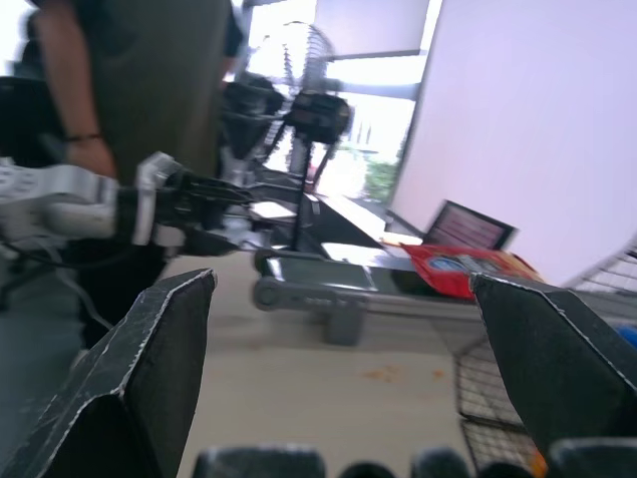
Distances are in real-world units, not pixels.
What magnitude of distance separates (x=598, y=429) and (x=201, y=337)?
0.076 metres

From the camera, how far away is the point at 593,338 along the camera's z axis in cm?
6.6

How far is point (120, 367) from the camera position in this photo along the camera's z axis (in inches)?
2.39

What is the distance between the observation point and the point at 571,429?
0.069 meters

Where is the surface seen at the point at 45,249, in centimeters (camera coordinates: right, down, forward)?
(-26.4, 1.0, 38.0)

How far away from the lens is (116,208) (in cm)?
37.8

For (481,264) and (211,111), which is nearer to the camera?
(481,264)

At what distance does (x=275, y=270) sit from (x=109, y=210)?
0.184m

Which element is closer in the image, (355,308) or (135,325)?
(135,325)

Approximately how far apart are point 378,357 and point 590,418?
1.366 ft

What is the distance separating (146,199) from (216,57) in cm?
68.0

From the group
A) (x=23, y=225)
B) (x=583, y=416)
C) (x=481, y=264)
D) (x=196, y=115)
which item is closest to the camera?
(x=583, y=416)

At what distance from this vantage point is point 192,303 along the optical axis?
0.276 feet

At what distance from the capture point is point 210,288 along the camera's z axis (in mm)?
100

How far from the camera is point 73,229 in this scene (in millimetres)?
367

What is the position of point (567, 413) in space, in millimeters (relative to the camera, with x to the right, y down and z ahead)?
(44, 31, 70)

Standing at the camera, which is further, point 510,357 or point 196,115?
point 196,115

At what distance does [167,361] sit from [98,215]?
0.352 m

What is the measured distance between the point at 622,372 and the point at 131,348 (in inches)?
3.01

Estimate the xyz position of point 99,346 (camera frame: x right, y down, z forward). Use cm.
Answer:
(-3.6, 1.8, 6.5)

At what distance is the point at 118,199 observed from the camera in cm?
38.1

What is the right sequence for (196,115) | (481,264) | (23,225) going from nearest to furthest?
1. (23,225)
2. (481,264)
3. (196,115)

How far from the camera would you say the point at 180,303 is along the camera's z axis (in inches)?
3.06
